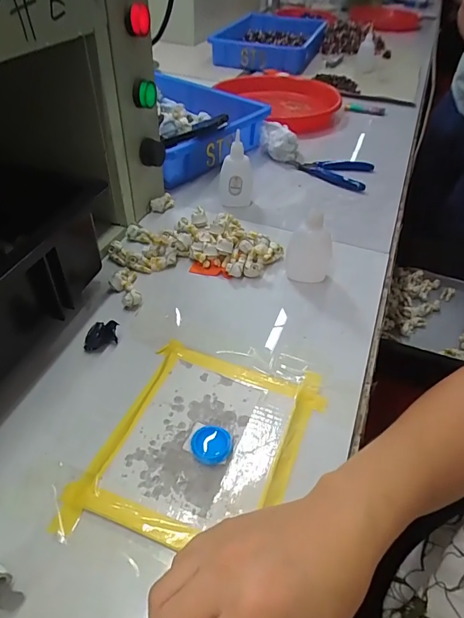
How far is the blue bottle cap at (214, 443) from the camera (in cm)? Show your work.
Endpoints: (190, 446), (233, 446)
Real size: about 3.2 cm
Size in pixels = 233 - 190 = 43 px
Focal length: about 410 px
Depth = focal length * real size / size in pixels = 410 * 3.2 / 43 = 30.5 cm
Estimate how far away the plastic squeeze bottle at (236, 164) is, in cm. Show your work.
Endpoints: (238, 129), (238, 207)
Real size: about 10.2 cm
Size in pixels = 207 - 129 = 78 px
Depth = focal length * real size / size in pixels = 410 * 10.2 / 78 = 53.6 cm
